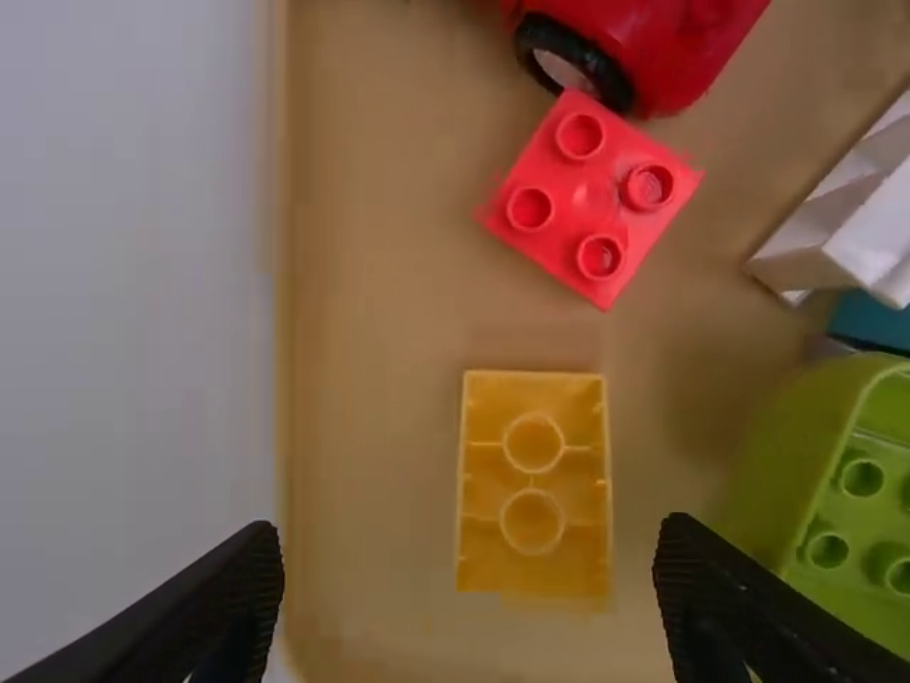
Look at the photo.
Q1. Could you tell me the width of the yellow plastic block at (533, 485) in mm? Answer in a sentence.
A1. That'd be about 32 millimeters.

Q2. What does the yellow plastic block at (533, 485) measure lengthwise in mm? Answer in a sentence.
A2. That's around 49 millimeters.

